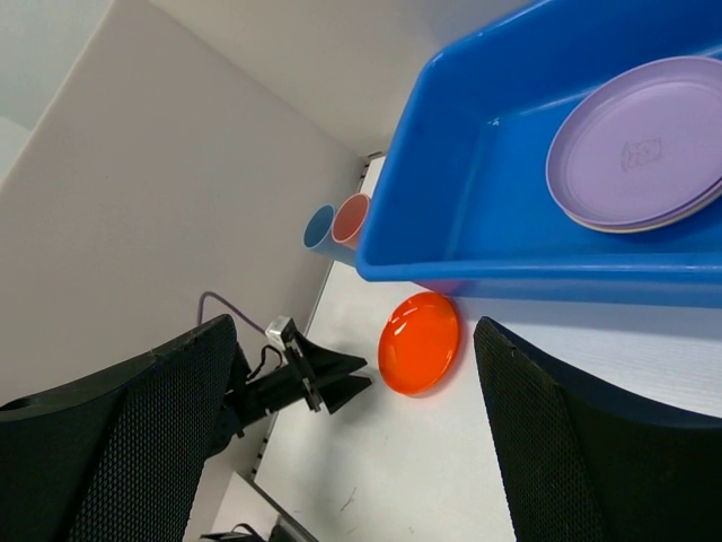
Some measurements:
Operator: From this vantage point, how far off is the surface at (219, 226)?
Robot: 839 mm
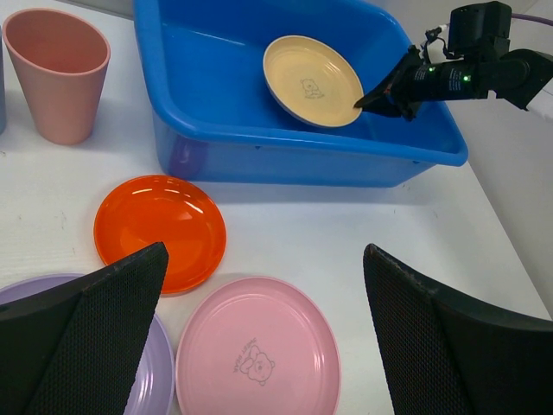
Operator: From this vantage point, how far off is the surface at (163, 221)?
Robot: 414 mm
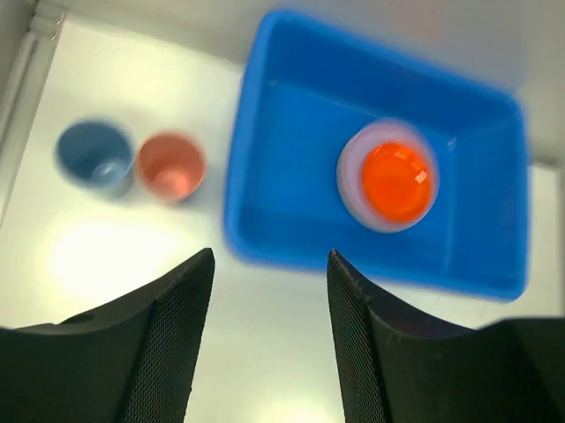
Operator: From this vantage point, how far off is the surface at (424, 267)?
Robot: 682 mm
